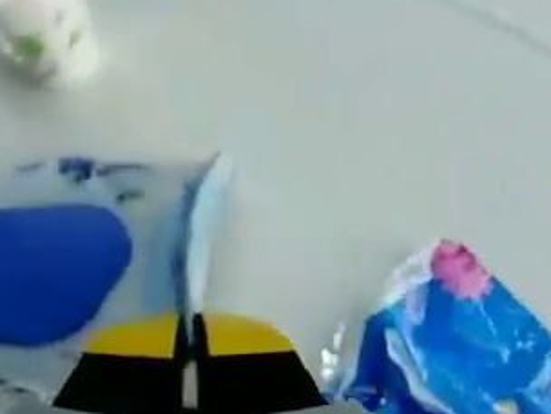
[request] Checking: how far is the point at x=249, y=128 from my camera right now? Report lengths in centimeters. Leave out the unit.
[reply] 21.1
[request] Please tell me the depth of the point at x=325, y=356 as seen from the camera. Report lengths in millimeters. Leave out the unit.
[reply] 153
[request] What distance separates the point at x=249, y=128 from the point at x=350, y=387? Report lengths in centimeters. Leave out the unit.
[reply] 14.3
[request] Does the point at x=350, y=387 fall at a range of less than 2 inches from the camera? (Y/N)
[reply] N.
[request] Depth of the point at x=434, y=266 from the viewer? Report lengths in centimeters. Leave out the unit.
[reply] 15.3
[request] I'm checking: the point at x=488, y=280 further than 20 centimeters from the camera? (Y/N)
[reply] N.
